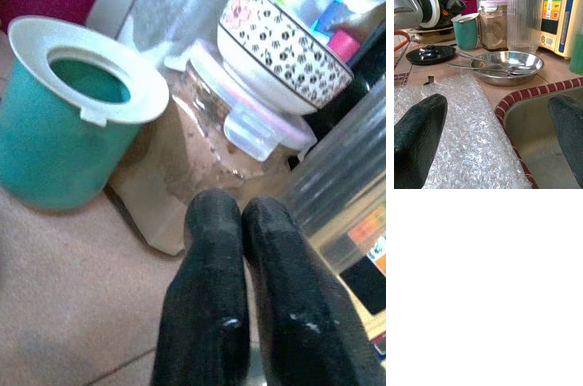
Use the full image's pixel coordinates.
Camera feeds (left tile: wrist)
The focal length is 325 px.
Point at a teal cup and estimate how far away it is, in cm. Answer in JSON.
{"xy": [52, 141], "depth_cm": 18.2}
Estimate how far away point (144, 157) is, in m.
0.24
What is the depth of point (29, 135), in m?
0.18
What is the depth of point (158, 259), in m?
0.26
